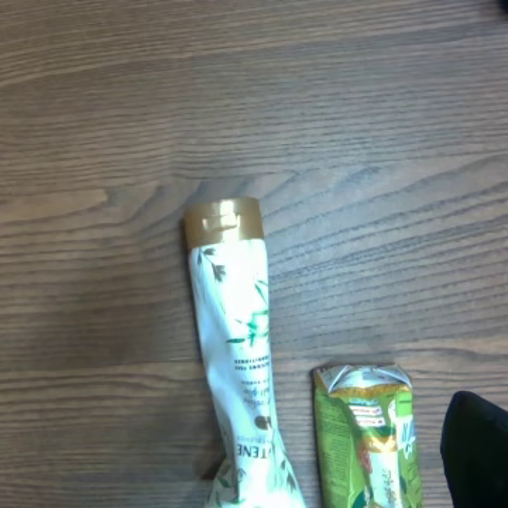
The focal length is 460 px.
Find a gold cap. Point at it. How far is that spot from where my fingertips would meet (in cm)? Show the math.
Where the fingertips would meet: pixel (189, 418), depth ~ 9.5 cm
Gold cap: pixel (222, 220), depth ~ 26.8 cm
Ahead = object depth - fingertip depth = 26.8 - 9.5 = 17.3 cm
Right of the fingertips ~ 1.8 cm
Down from the fingertips ~ -5.4 cm
Straight-line distance = sqrt(ahead**2 + right**2 + down**2) = sqrt(17.3**2 + 1.8**2 + (-5.4)**2) = 18.2 cm
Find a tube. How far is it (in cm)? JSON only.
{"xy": [256, 481], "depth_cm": 24.8}
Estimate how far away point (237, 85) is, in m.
0.319
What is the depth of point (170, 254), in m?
0.315
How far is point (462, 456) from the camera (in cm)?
8.0
